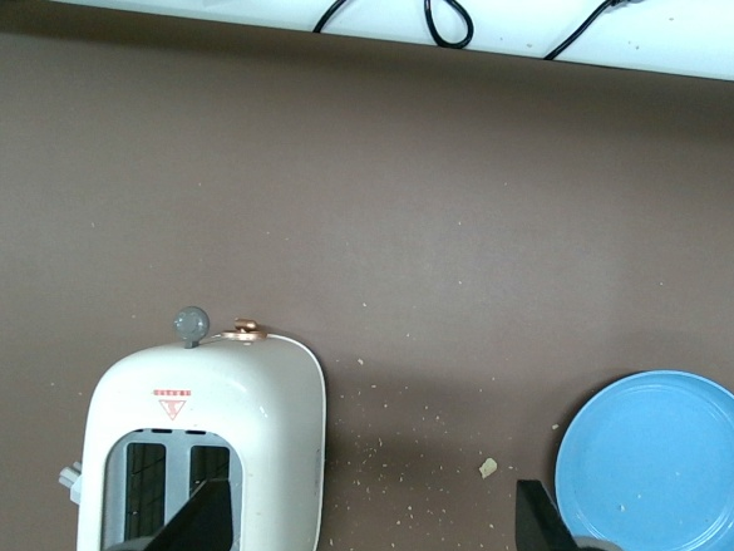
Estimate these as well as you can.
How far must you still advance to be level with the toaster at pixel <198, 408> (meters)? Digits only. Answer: 0.142
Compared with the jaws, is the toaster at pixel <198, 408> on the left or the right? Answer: left
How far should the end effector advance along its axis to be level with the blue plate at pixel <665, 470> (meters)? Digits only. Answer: 0.286
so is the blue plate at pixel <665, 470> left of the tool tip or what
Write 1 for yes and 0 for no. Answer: 0
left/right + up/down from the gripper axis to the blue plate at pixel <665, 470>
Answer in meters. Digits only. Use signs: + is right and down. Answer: 0.257, 0.118
